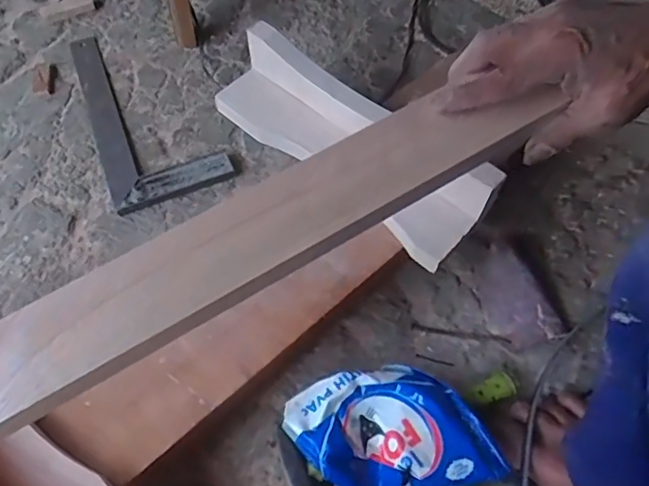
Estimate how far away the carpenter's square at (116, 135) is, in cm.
79.1
